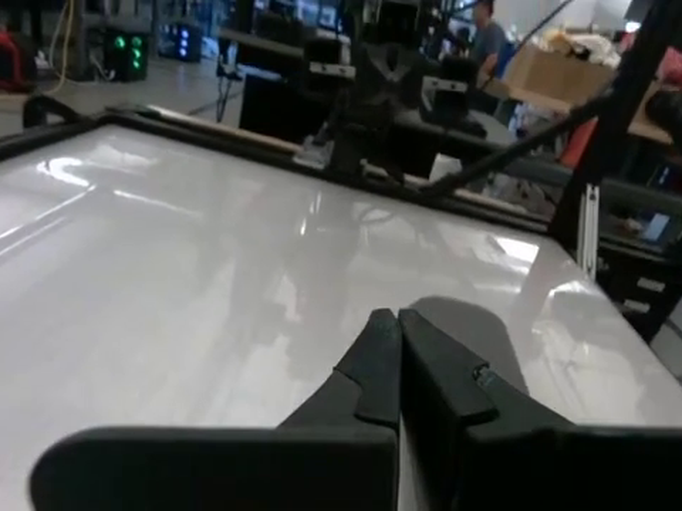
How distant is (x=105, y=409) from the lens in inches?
10.32

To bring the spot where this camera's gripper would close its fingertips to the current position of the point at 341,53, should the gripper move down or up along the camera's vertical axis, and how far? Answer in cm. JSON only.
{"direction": "up", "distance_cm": 23.3}

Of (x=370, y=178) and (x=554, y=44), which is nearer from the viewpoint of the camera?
(x=370, y=178)

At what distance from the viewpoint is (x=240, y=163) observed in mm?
726

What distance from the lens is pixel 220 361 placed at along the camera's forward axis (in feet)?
1.057

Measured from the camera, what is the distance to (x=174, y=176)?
0.609 metres

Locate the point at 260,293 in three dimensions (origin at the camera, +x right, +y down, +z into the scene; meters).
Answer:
(-0.071, 0.034, 0.414)

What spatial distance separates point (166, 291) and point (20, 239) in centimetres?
14.0

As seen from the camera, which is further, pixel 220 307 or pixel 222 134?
pixel 222 134

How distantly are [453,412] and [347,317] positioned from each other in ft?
1.143

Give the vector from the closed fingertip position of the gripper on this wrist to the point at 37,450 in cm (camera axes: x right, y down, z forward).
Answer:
(-16.4, 7.7, 12.1)

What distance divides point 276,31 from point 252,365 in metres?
1.219

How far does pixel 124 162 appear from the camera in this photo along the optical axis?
612 millimetres

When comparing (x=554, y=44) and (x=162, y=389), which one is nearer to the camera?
(x=162, y=389)

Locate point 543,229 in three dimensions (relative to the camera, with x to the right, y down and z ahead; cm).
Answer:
(34.8, -4.5, 78.1)

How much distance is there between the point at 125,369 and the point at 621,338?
1.576 ft

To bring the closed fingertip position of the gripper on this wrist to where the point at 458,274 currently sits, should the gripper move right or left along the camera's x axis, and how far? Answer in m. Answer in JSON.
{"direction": "right", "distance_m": 0.126}

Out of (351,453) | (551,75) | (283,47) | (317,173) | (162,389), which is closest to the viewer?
(351,453)

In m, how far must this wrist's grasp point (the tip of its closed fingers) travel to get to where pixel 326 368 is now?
0.242

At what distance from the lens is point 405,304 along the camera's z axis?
1.487ft

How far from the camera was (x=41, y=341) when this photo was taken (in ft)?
0.979

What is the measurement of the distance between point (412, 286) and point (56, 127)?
0.522 meters

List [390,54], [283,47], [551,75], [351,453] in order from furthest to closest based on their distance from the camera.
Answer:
[551,75], [283,47], [390,54], [351,453]

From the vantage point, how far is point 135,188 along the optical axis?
0.553 meters

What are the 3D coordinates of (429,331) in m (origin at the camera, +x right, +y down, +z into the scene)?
(0.018, 0.015, 0.092)

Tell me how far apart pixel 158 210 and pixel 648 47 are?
0.712 meters

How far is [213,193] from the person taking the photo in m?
0.594
